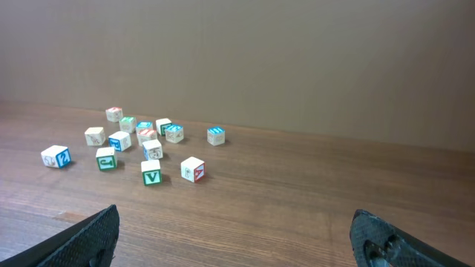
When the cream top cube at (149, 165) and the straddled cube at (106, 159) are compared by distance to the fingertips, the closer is the cream top cube.
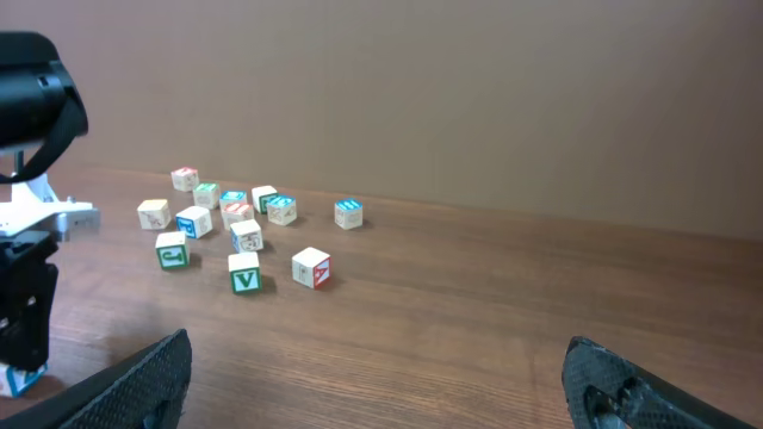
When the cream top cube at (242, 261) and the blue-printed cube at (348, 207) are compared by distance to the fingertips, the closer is the cream top cube.
